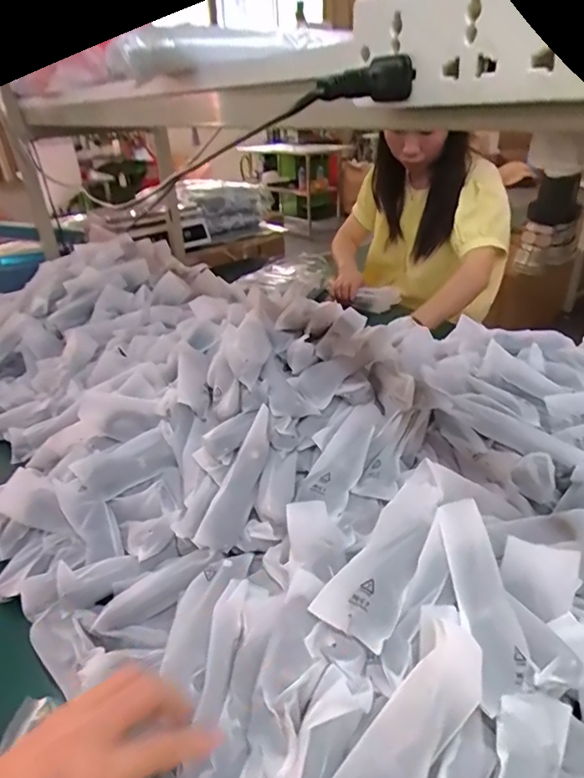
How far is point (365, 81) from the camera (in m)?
0.225
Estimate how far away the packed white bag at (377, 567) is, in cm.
43.3
